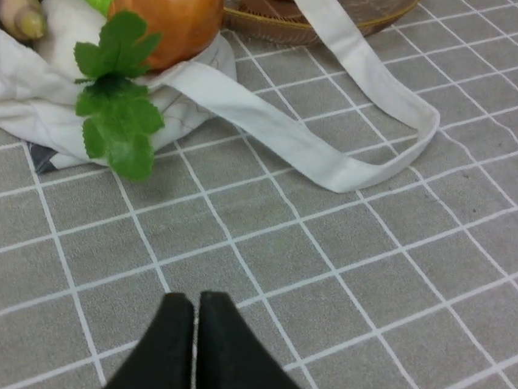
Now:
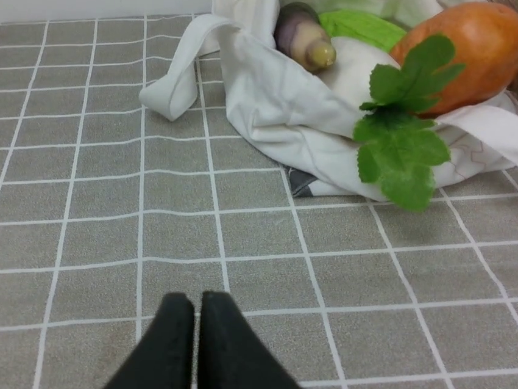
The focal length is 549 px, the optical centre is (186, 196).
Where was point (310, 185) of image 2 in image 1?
[51, 159]
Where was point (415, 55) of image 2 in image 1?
[109, 31]
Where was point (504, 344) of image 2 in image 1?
[229, 282]
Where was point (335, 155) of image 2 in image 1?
[69, 127]
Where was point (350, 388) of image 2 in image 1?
[102, 361]
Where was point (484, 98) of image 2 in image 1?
[196, 52]
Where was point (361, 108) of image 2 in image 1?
[77, 82]
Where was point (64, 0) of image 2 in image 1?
out of view
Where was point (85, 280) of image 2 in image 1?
out of view
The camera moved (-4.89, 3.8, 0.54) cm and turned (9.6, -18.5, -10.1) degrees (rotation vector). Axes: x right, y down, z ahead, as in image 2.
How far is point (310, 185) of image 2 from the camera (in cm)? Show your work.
In image 1: (51, 159)
Lens distortion: small
With the camera's turn undone = (51, 159) rotated by (-9.6, 18.5, 10.1) degrees = (231, 244)
Disparity in x = 231 - 310 = -79 px
Pixels from centre = 231 - 186 = 45 px
Depth = (focal length * move right - pixels from centre * move ahead) / disparity = (549 * (-4.89) - 45 * 0.54) / (-79) = (-2684.61 - 24.3) / (-79) = -2708.91 / (-79) = 34.3 cm
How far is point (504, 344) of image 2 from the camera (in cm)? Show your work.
In image 1: (229, 282)
Lens distortion: small
With the camera's turn undone = (229, 282) rotated by (-9.6, 18.5, 10.1) degrees = (397, 415)
Disparity in x = 397 - 504 = -107 px
Pixels from centre = 397 - 186 = 211 px
Depth = (focal length * move right - pixels from centre * move ahead) / disparity = (549 * (-4.89) - 211 * 0.54) / (-107) = (-2684.61 - 113.94) / (-107) = -2798.55 / (-107) = 26.2 cm
